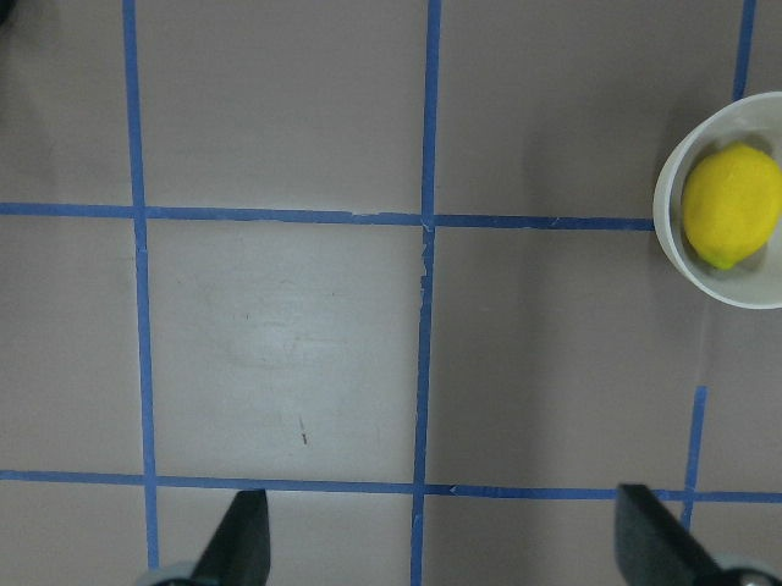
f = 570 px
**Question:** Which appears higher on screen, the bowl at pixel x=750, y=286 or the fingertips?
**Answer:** the bowl at pixel x=750, y=286

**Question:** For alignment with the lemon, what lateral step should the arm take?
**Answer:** right 22.6 cm

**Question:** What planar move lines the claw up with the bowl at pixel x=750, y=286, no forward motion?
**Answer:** right 26.0 cm, up 3.3 cm

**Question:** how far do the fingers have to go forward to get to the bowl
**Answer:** 28.2 cm

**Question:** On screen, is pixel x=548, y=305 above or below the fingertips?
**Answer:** above

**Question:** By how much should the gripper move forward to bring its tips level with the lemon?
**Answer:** 25.7 cm

